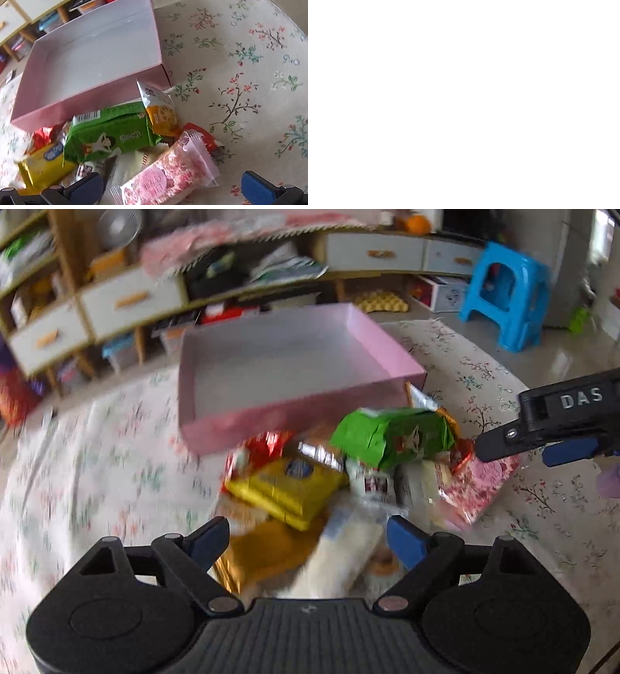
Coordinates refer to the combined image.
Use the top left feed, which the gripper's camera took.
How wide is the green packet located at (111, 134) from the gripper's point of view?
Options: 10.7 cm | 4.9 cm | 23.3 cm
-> 4.9 cm
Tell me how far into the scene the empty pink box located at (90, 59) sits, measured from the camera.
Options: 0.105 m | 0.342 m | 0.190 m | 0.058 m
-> 0.342 m
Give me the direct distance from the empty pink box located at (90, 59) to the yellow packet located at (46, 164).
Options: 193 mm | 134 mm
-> 193 mm
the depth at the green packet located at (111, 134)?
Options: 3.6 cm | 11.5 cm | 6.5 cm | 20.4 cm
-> 20.4 cm
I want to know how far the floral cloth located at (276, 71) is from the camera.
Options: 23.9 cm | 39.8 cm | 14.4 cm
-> 23.9 cm
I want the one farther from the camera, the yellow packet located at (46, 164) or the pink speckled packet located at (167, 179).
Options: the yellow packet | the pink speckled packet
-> the yellow packet
